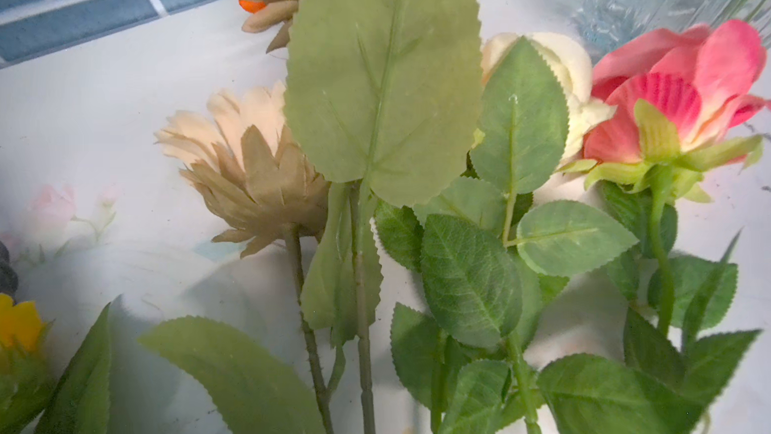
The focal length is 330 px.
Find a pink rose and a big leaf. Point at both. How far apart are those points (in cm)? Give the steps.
Pink rose: at (693, 73), depth ≈ 13.4 cm
Big leaf: at (385, 88), depth ≈ 11.4 cm
Difference across the image ≈ 12.4 cm
Depth difference = 13.4 - 11.4 = 2.0 cm
Straight-line distance = √(difference across the image² + depth difference²) = √(12.4² + 2.0²) = 12.6 cm
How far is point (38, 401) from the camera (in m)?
0.146
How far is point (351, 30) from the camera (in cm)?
10.8
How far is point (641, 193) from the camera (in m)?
0.164
